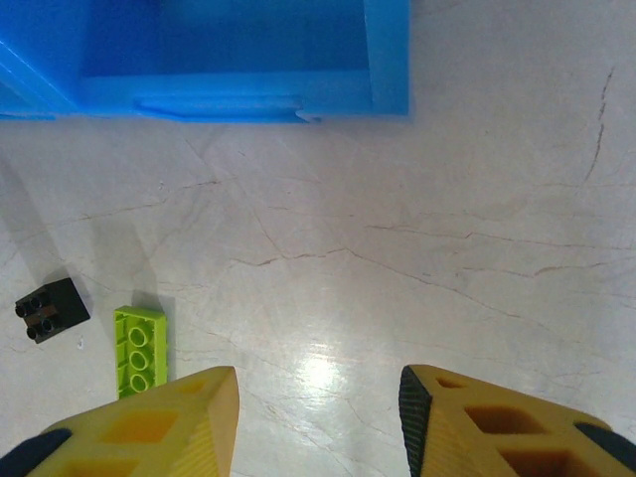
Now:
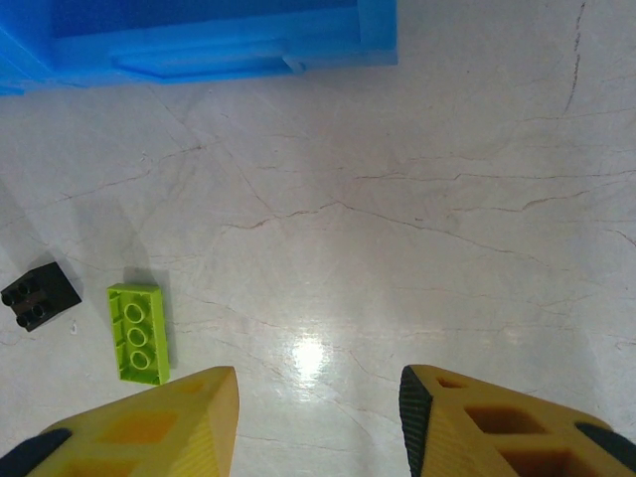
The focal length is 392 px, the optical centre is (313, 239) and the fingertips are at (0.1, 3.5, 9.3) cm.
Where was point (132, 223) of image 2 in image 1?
[145, 248]
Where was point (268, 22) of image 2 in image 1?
[285, 78]
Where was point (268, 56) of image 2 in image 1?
[285, 107]
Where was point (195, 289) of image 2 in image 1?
[199, 319]
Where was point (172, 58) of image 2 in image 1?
[192, 102]
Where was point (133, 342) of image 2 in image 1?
[134, 365]
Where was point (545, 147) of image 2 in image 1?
[562, 214]
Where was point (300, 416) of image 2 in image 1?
[292, 459]
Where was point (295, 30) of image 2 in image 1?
[310, 88]
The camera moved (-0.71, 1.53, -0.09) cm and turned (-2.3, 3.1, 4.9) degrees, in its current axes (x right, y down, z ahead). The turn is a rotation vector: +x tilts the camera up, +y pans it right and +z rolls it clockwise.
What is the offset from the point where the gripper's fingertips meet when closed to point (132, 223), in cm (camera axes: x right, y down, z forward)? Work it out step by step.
Match in image 1: (145, 248)
Lens distortion: small
Corrected for the turn = (145, 248) rotated by (2.3, -3.1, -4.9) degrees = (120, 248)
Parallax in y = 248 - 223 = 25 px
Pixels from centre = 248 - 239 = 9 px
Depth = (focal length · move down - pixels from centre · move ahead) / parallax = (392 · 1.53 - 9 · (-0.09)) / 25 = (599.76 - (-0.81)) / 25 = 600.57 / 25 = 24.0 cm
Right of the camera = (x - centre x) · depth / focal length = (132 - 313) · 24.0 / 392 = -11.1 cm
Down from the camera = (y - centre y) · depth / focal length = (223 - 239) · 24.0 / 392 = -1.0 cm
Offset = (right, down, depth) - fingertips = (-11.1, -1.0, 24.0) - (0.1, 3.5, 9.3) = (-11.2, -4.5, 14.7) cm
Between the fingers? no
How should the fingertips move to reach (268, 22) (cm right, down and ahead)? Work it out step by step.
Match in image 1: (285, 78)
Lens distortion: small
Corrected for the turn = (285, 78) rotated by (2.3, -3.1, -4.9) degrees = (248, 62)
Parallax in y = 62 - 22 = 40 px
Pixels from centre = 62 - 239 = -177 px
Depth = (focal length · move down - pixels from centre · move ahead) / parallax = (392 · 1.53 - (-177) · (-0.09)) / 40 = (599.76 - 15.93) / 40 = 583.83 / 40 = 14.6 cm
Right of the camera = (x - centre x) · depth / focal length = (268 - 313) · 14.6 / 392 = -1.7 cm
Down from the camera = (y - centre y) · depth / focal length = (22 - 239) · 14.6 / 392 = -8.1 cm
Offset = (right, down, depth) - fingertips = (-1.7, -8.1, 14.6) - (0.1, 3.5, 9.3) = (-1.8, -11.6, 5.3) cm
Between the fingers? no
